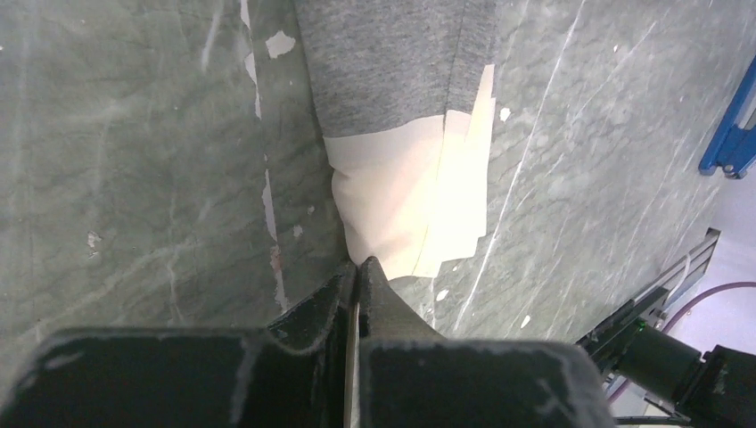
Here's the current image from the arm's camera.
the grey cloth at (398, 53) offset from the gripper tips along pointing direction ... 4.2 cm
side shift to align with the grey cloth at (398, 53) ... right: 1.3 cm
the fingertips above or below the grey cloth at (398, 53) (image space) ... below
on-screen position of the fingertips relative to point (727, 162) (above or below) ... below
